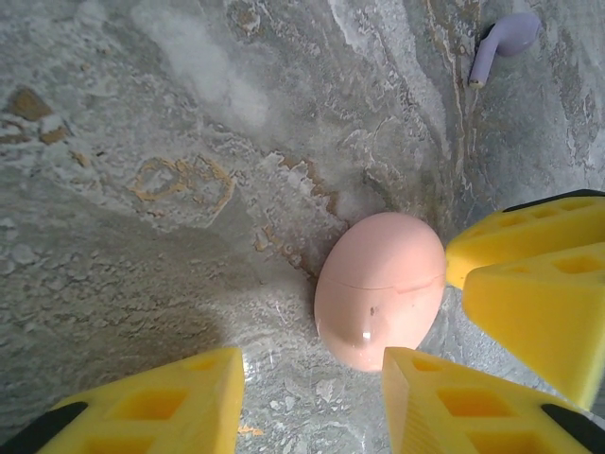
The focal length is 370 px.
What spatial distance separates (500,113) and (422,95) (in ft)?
0.204

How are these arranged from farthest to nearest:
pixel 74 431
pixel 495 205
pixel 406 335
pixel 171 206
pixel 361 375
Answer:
pixel 495 205
pixel 361 375
pixel 406 335
pixel 171 206
pixel 74 431

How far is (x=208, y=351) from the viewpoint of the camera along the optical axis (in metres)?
0.092

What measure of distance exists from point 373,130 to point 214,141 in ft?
0.175

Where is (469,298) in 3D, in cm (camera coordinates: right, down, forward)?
(5.0, 2.2, 11.4)

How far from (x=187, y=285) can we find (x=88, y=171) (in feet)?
0.104

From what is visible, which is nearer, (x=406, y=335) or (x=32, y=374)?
(x=32, y=374)

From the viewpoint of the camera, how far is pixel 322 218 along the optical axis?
108 mm

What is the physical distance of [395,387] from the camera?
8.0 cm

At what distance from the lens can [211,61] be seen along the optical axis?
7.7 centimetres

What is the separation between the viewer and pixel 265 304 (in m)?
0.101

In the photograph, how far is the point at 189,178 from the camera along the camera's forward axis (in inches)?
3.13

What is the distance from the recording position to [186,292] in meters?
0.085

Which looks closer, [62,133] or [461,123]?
[62,133]

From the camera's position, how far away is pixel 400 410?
0.077m

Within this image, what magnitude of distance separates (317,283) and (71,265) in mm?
65

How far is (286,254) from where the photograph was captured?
10.2 centimetres

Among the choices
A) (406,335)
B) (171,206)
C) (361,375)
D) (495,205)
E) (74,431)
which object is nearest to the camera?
(74,431)

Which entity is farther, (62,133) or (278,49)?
(278,49)

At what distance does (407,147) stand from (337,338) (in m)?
0.068

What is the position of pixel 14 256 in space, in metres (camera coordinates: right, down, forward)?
(-0.050, 0.005, 0.063)

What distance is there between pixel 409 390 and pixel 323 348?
0.054 m

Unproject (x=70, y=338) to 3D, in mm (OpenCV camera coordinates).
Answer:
(-46, 21, 71)
